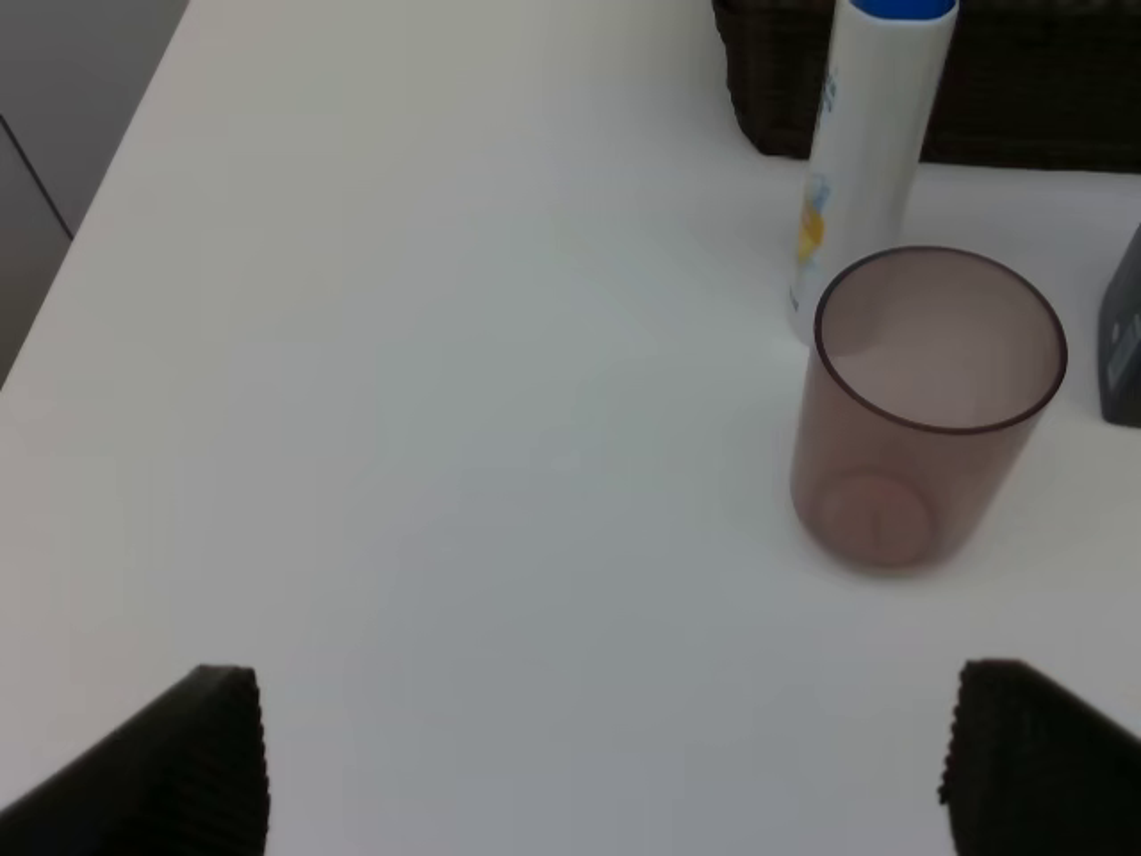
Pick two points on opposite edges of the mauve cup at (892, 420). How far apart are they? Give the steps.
Actual size ≈ 10.1 cm
Edges: (821, 540), (989, 260)
Size in pixels = √((989 − 821)² + (540 − 260)²) = 327 px
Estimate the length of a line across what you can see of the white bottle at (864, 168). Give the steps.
Actual size ≈ 3.3 cm
Edges: (810, 159), (912, 177)
Size in pixels = √((912 − 810)² + (177 − 159)²) = 104 px
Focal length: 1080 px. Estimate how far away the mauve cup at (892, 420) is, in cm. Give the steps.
Depth = focal length × actual size / size in pixels = 1080 × 10.1 / 327 = 33.4 cm
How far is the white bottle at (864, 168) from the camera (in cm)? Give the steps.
Depth = focal length × actual size / size in pixels = 1080 × 3.3 / 104 = 34.3 cm
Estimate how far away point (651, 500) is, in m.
0.38
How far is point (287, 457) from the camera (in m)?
0.40
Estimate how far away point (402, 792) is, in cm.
32.7
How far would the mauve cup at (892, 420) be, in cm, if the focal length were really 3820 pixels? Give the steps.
Depth = focal length × actual size / size in pixels = 3820 × 10.1 / 327 = 118.0 cm
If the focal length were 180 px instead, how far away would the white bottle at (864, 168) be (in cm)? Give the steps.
Depth = focal length × actual size / size in pixels = 180 × 3.3 / 104 = 5.7 cm
